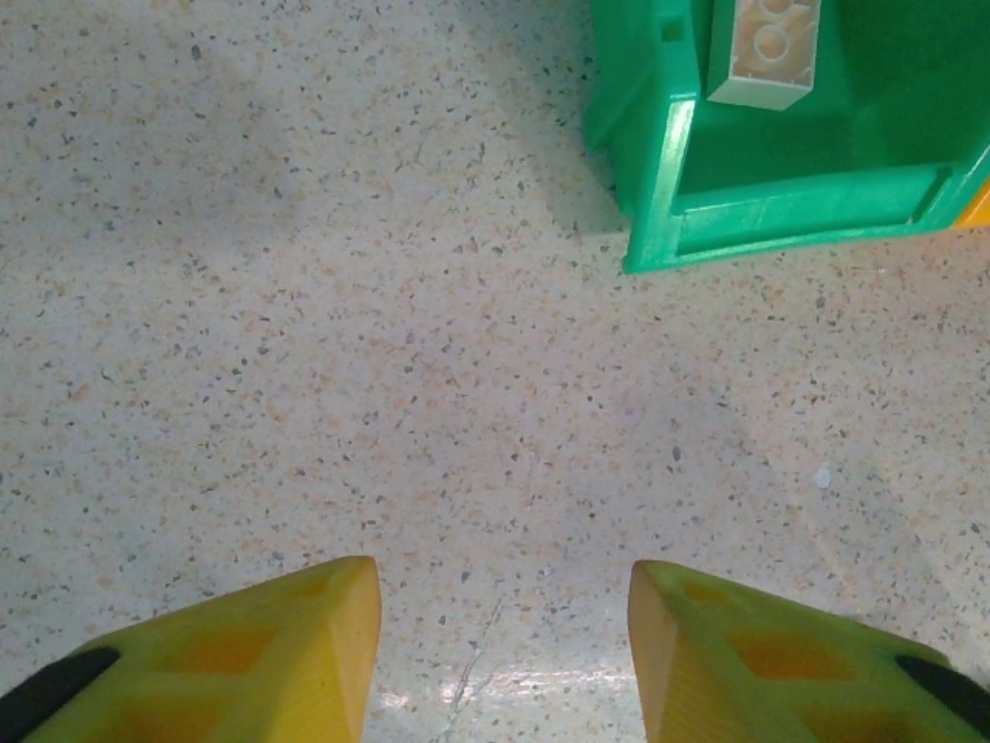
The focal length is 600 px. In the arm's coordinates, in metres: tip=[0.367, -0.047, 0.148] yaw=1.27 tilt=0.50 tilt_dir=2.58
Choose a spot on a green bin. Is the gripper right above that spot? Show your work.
Green bin: at (882, 154)
Where the gripper would land: (455, 464)
Error right in the picture ≈ 0.160 m
Error up in the picture ≈ 0.118 m
Picture right, in the arm's axes = (cos(yaw), sin(yaw)) = (cos(1.27), sin(1.27)) = (0.296, 0.955)
Picture up, in the arm's axes = (-sin(yaw), cos(yaw)) = (-0.955, 0.296)
Move = error right · picture right + error up · picture up = 0.160 · (0.296, 0.955) + 0.118 · (-0.955, 0.296) = (-0.065, 0.188) m
New position = tip + move = (0.367, -0.047) + (-0.065, 0.188) = (0.302, 0.141) m
Distance to move = √((-0.065)² + 0.188²) = 0.199 m
Lined up (within 0.02 m)? 0.199 ≥ 0.02, so no
